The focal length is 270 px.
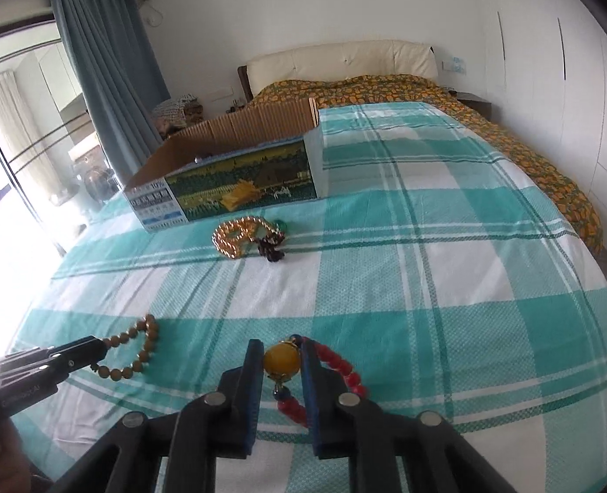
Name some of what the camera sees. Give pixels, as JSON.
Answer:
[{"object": "red bead bracelet", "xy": [342, 371]}]

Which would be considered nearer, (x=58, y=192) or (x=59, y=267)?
(x=59, y=267)

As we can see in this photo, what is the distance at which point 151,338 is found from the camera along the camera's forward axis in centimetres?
21.0

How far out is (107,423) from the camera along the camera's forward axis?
14.9 centimetres

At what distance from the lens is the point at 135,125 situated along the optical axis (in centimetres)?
153.1

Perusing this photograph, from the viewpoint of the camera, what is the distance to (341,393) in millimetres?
78

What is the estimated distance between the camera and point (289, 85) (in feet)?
6.231

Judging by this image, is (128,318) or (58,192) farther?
(58,192)

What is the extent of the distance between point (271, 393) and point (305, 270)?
11.6cm

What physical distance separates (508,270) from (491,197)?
0.412 feet

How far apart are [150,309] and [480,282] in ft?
1.055

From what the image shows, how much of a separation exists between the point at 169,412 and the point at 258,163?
0.880 feet

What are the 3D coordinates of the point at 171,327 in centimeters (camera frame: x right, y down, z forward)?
(-12.4, 7.4, 22.4)

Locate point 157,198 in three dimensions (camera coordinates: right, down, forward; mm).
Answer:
(-201, -72, 332)

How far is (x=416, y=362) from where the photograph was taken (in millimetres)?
159

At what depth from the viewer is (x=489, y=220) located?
24.7 centimetres

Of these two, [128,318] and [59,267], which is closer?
[128,318]

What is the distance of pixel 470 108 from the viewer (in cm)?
143.8
